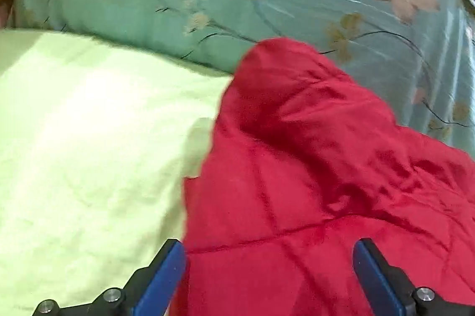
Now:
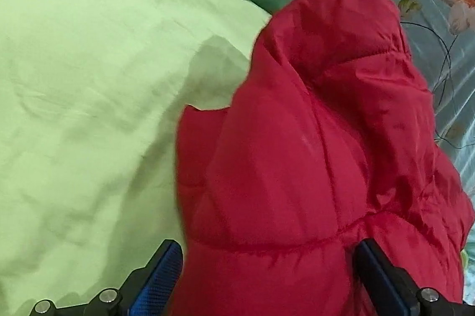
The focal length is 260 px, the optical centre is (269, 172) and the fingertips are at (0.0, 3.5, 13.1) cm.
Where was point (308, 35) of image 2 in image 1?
[245, 100]
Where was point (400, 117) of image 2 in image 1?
[327, 137]
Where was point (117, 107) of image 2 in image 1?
[141, 190]
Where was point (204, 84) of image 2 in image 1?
[199, 158]
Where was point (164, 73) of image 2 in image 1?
[167, 159]
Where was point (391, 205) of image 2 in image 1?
[351, 208]
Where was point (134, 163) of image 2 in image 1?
[159, 223]
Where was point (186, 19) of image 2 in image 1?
[173, 113]
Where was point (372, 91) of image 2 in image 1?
[297, 126]
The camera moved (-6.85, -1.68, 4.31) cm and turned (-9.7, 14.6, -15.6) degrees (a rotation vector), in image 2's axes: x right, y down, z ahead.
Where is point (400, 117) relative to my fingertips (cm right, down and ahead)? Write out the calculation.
In image 1: (327, 137)
Lens distortion: too large to triangulate
Depth by eye ≈ 12.4 cm
Right of the camera ≈ 7.0 cm
Down from the camera ≈ -3.0 cm
From the fingertips = (right, down, depth) − fingertips = (7.0, -3.0, 12.4) − (0.0, 3.5, 13.1) = (7.0, -6.5, -0.7) cm
Between the fingers? no
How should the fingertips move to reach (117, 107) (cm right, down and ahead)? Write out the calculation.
In image 1: (141, 190)
Lens distortion: large, but it has little effect on this depth
Corrected for the turn = (141, 190) rotated by (9.7, -14.6, 15.6) degrees = (49, 93)
Shift in x = 49 − 117 = -68 px
Pixels from centre = 49 − 269 = -220 px
Depth = (focal length × move right − pixels from centre × move ahead) ÷ shift = (260 × (-6.85) − (-220) × 4.31) ÷ (-68) = (-1781 − (-948.2)) ÷ (-68) = -832.8 ÷ (-68) = 12.2 cm
Right of the camera ≈ -8.3 cm
Down from the camera ≈ -3.6 cm
From the fingertips = (right, down, depth) − fingertips = (-8.3, -3.6, 12.2) − (0.0, 3.5, 13.1) = (-8.3, -7.1, -0.9) cm
Between the fingers? no
